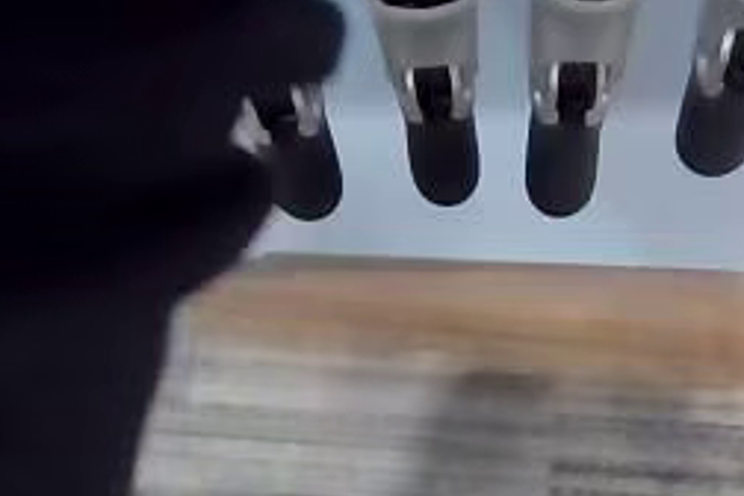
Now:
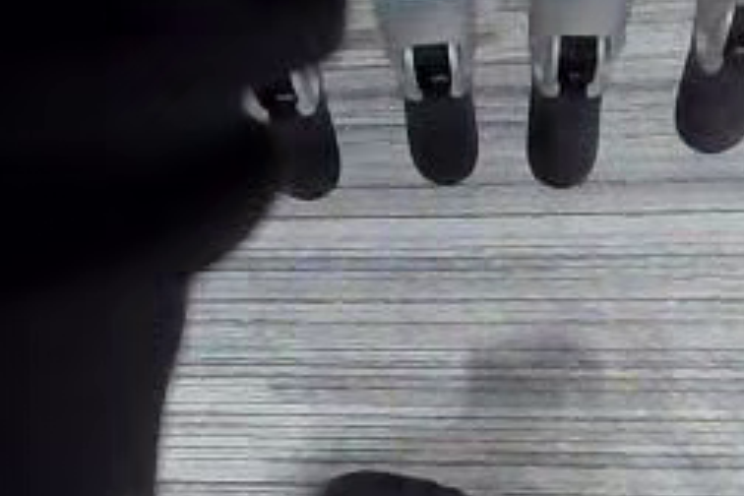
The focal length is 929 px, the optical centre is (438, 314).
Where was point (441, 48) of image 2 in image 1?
moved
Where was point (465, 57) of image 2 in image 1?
moved
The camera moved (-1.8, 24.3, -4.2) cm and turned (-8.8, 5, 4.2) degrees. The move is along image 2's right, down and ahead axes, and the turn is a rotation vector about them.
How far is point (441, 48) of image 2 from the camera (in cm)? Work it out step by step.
In image 1: it moved, so can't triangulate
Depth: about 17.7 cm
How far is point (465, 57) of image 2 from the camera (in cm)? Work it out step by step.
In image 1: it moved, so can't triangulate
Depth: about 18.2 cm
